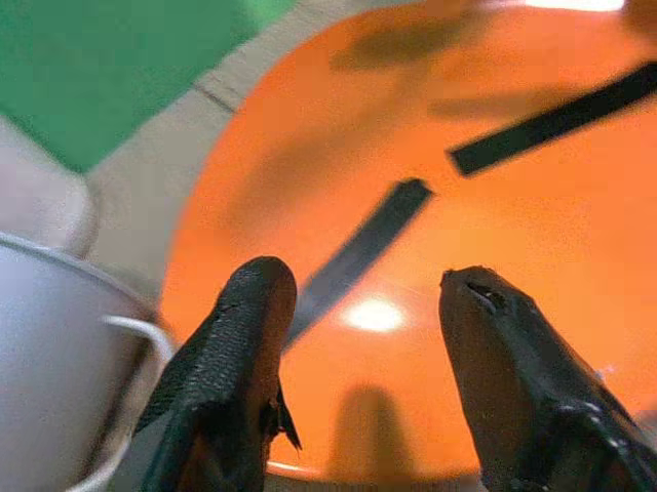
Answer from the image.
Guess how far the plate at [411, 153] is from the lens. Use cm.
18.9 cm
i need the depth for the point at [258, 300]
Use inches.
3.0 in
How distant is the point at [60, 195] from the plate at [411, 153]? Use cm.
20.5 cm
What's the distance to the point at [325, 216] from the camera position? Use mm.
187 mm
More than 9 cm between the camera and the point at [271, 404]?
no
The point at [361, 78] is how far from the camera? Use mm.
219 mm
